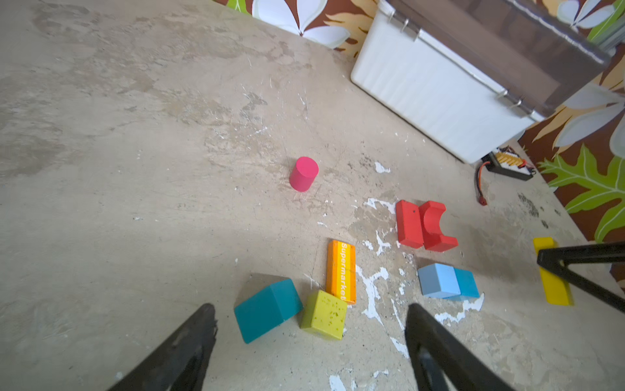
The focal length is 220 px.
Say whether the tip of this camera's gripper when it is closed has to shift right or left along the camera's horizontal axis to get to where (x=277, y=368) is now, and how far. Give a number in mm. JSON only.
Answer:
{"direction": "left", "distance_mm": 27}

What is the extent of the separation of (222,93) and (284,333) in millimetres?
299

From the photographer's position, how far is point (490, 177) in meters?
0.479

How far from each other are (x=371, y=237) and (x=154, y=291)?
0.234 metres

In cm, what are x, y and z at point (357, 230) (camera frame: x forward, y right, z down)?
(28.3, 6.0, 4.5)

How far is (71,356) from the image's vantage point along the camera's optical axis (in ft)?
0.484

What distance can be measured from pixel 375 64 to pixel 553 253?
368 millimetres

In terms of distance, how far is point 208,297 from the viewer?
191mm

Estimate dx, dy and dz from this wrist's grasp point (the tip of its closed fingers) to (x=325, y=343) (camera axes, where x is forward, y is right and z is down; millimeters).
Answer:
(111, 14, 81)

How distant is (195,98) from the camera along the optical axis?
29.6 centimetres

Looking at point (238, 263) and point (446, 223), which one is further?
point (446, 223)

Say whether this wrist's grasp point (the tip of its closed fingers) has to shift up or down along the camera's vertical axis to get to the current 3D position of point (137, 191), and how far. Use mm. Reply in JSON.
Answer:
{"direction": "up", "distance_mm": 52}

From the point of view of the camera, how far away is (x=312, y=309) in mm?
193

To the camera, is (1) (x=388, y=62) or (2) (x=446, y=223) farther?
(1) (x=388, y=62)

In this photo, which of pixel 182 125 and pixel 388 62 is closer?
pixel 182 125

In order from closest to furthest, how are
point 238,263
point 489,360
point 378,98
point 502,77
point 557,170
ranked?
point 238,263 < point 489,360 < point 502,77 < point 378,98 < point 557,170

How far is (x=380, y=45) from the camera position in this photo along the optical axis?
393 millimetres

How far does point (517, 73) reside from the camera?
0.338 m

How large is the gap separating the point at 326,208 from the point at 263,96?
0.197 meters

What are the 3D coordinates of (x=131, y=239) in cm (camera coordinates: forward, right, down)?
(19.2, -15.7, 3.8)

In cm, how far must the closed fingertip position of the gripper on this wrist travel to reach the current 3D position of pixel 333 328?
11.0

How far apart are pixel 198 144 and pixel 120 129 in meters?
0.077

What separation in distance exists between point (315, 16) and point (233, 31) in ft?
0.666

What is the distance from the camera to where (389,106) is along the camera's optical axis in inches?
17.98

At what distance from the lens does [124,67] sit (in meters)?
0.279

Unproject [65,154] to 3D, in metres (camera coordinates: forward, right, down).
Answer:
(0.206, -0.232, -0.034)

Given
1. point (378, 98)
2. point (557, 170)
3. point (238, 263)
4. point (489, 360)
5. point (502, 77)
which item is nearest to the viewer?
point (238, 263)
